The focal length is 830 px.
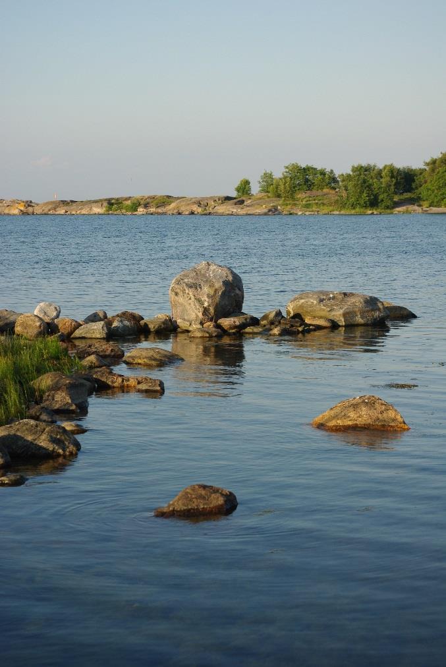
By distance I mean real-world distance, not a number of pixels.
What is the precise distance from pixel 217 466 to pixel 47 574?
13.7 ft

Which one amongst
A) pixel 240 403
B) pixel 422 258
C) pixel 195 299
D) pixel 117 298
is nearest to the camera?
pixel 240 403

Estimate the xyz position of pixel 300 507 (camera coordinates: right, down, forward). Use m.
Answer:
(1.03, 2.29, 10.95)

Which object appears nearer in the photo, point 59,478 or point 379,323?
point 59,478

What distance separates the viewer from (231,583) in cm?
873

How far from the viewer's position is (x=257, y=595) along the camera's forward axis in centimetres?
845

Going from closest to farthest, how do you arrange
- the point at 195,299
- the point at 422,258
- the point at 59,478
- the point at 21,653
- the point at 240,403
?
the point at 21,653 → the point at 59,478 → the point at 240,403 → the point at 195,299 → the point at 422,258

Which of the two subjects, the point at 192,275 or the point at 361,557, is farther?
the point at 192,275

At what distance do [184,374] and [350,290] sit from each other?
69.1 ft

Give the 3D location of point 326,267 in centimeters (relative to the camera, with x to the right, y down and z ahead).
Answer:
(667, -423, 5347)

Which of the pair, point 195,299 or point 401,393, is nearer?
point 401,393

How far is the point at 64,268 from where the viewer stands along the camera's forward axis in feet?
175

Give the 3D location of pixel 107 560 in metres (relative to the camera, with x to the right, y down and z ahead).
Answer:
(-1.30, 2.55, 9.31)

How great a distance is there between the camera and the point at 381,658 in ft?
23.8

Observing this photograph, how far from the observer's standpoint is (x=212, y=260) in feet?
206

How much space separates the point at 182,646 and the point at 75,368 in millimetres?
13242

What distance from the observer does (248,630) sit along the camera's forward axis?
7.74 m

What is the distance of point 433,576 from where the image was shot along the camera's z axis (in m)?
8.82

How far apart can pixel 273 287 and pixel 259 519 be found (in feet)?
104

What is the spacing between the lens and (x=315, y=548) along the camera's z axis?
9633 millimetres

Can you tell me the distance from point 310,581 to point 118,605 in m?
2.03

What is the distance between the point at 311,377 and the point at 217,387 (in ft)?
8.02

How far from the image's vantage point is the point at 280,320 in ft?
94.9
